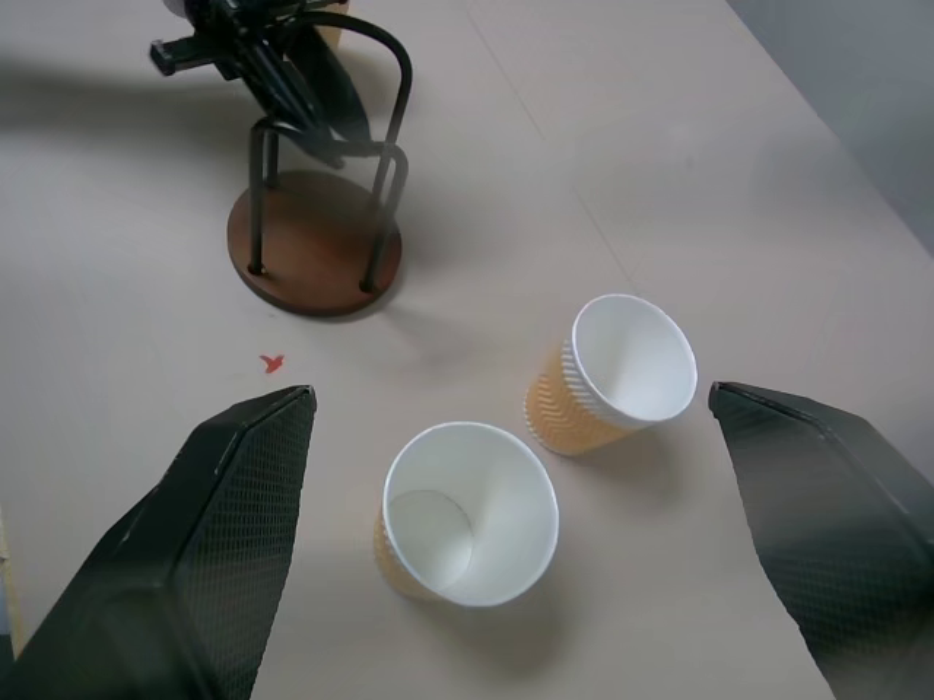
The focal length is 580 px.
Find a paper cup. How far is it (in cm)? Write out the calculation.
Location: (620, 378)
Edge pixels: (526, 400), (685, 338)
Apparent size = sqrt((685 - 526)^2 + (400 - 338)^2) = 171 px
Actual size ≈ 10.0 cm
Distance from the camera = focal length * actual size / apparent size = 580 * 10.0 / 171 = 33.9 cm
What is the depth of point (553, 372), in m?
0.318
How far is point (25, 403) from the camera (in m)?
0.266
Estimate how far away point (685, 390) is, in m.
0.322
